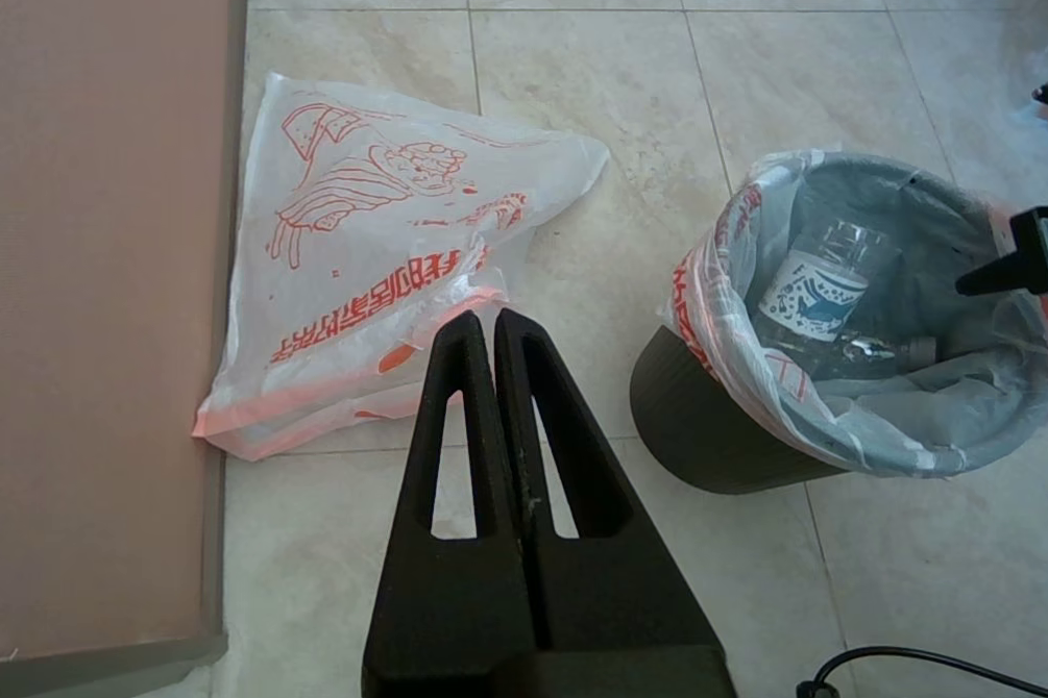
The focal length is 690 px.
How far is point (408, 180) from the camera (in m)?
0.667
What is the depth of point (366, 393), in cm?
49.8
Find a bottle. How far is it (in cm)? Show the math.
Position in the image: (837, 257)
Edge pixels: (782, 262), (853, 310)
Size in the image = √((853 - 782)² + (310 - 262)²) = 86 px
Real size ≈ 6.3 cm
Depth = focal length · real size / size in the image = 690 · 6.3 / 86 = 50.5 cm
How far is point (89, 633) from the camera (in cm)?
36.6
